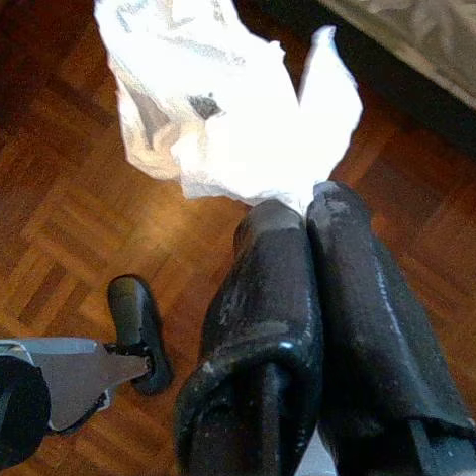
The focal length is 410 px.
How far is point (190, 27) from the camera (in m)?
0.106
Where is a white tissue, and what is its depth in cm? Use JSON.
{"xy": [214, 118], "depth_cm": 9.8}
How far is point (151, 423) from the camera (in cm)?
68.2
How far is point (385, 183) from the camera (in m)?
0.667
